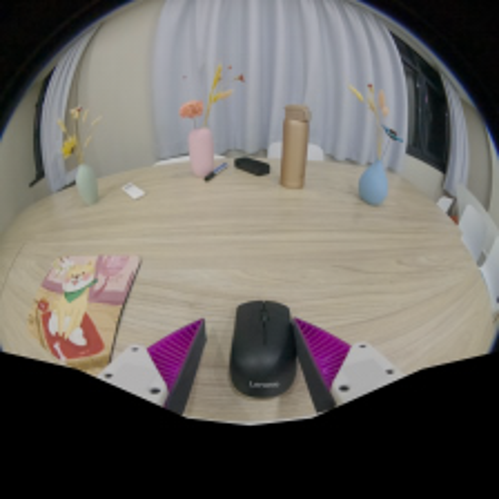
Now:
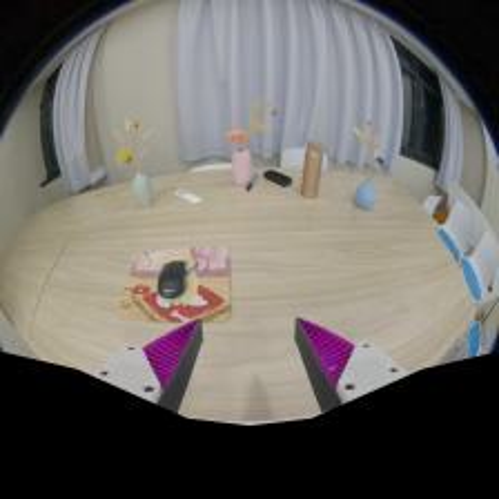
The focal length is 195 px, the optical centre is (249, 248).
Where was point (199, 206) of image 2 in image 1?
[138, 201]
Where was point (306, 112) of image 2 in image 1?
[298, 101]
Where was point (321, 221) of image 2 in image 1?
[307, 219]
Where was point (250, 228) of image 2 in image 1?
[186, 228]
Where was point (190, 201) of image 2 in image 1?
[131, 196]
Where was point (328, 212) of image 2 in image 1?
[319, 207]
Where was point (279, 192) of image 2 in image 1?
[249, 182]
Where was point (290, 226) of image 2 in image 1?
[252, 225]
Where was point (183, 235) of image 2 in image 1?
[102, 237]
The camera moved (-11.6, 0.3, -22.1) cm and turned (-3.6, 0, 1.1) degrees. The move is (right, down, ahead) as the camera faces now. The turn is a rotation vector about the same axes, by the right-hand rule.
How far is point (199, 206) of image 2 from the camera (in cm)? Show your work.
Same point in image 1: (138, 201)
Lens distortion: too large to triangulate
Depth by eye ≈ 64.5 cm
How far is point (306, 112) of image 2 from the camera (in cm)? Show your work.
Same point in image 1: (298, 101)
Lens distortion: too large to triangulate
Depth by eye ≈ 102.9 cm
